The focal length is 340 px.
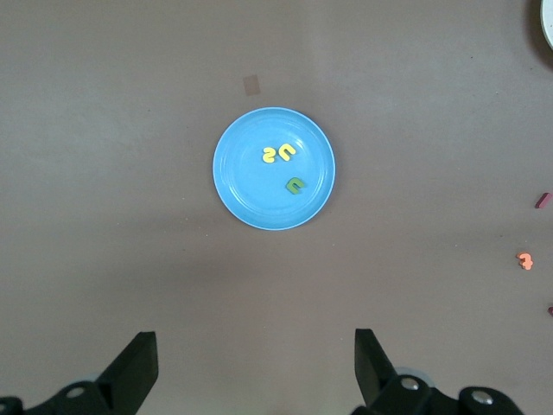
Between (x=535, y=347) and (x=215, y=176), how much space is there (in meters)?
0.643

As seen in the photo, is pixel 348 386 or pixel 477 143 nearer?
pixel 477 143

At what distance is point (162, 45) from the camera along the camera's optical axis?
0.532 metres

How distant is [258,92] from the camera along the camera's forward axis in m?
0.538

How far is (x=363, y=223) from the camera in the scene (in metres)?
0.571

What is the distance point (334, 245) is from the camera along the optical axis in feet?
1.907

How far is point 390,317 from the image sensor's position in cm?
60.2

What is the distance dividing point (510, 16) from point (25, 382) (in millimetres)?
1081

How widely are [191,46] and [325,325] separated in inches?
20.81

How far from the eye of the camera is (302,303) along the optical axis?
1.986 feet

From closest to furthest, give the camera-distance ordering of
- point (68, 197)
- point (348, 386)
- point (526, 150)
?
point (526, 150), point (68, 197), point (348, 386)

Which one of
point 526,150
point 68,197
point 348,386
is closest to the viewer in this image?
point 526,150

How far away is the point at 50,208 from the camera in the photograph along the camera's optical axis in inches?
23.45

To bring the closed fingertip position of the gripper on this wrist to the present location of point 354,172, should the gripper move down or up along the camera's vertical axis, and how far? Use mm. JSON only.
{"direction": "up", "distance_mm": 127}

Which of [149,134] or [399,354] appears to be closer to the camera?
[149,134]

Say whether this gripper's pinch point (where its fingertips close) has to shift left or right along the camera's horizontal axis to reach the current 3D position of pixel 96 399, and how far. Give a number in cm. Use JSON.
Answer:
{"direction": "left", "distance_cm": 4.5}

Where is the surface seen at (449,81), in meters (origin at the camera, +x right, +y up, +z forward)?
(0.267, 0.203, 0.520)

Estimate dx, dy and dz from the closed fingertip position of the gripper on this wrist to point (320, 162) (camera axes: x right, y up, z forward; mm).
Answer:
(77, 141, 382)

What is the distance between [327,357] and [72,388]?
0.586m

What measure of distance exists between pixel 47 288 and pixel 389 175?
0.656 metres

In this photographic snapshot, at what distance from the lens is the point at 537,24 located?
0.498 meters

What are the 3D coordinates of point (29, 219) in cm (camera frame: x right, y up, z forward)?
(-45.2, -1.4, 60.1)

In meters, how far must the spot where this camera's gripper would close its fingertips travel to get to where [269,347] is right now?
0.501

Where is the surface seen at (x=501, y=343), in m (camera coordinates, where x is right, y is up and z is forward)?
(0.403, -0.240, 0.601)

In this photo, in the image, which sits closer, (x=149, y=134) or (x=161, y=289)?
(x=149, y=134)

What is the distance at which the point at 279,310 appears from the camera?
611mm

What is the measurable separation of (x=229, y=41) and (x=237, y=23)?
0.028 m
